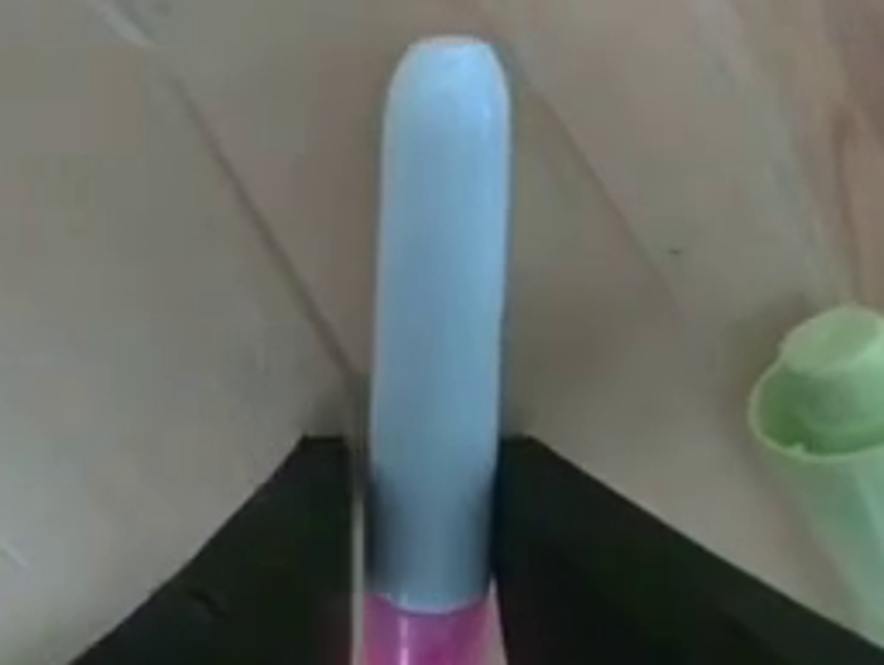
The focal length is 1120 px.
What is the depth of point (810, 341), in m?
0.099
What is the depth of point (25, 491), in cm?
10.9
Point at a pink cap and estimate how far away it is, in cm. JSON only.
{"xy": [426, 642], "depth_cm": 10.4}
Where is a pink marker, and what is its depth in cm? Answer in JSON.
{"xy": [440, 221], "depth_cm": 9.2}
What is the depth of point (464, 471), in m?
0.100
